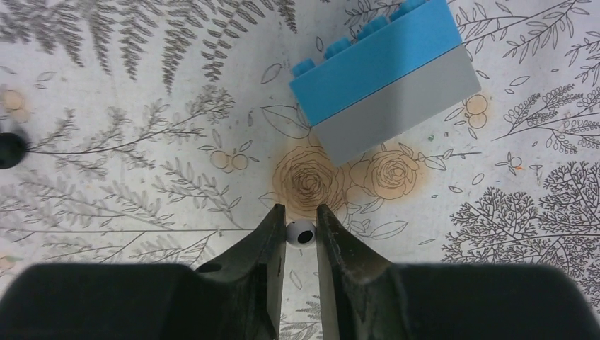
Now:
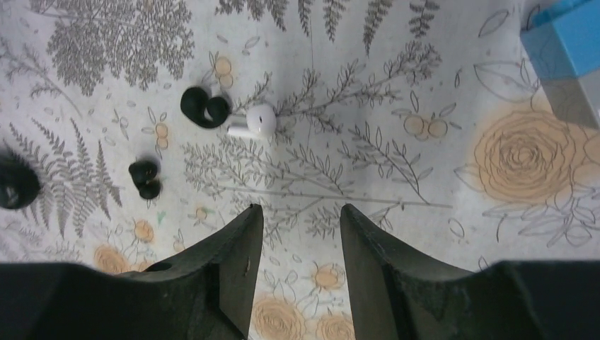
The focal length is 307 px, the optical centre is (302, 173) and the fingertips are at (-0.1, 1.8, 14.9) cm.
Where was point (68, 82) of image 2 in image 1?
out of view
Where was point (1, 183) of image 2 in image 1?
out of view
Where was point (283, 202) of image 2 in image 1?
[104, 240]
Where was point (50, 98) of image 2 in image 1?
out of view
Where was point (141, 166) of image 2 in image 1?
out of view
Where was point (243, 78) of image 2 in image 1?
[40, 113]
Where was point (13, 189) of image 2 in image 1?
out of view
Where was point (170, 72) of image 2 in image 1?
out of view
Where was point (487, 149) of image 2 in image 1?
[281, 178]
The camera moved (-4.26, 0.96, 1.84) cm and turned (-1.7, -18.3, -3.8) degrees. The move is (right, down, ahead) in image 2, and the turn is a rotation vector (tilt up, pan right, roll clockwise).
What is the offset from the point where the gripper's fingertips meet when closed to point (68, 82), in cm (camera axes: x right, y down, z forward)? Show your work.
Match in image 1: out of view, so can't triangulate
Depth by eye: about 21.0 cm
Right of the camera: about -16.3 cm
Down from the camera: about -6.3 cm
Offset = (right, down, depth) - fingertips = (-16.3, -6.3, 21.0) - (-0.1, 1.8, 14.9) = (-16.2, -8.1, 6.1) cm
Would the fingertips close on that exact spot? no
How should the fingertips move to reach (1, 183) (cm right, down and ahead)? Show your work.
Match in image 1: out of view, so can't triangulate
Depth by eye: about 23.4 cm
Right of the camera: about -23.3 cm
Down from the camera: about 0.7 cm
Offset = (right, down, depth) - fingertips = (-23.3, 0.7, 23.4) - (-0.1, 1.8, 14.9) = (-23.2, -1.1, 8.5) cm
Would the fingertips close on that exact spot? no
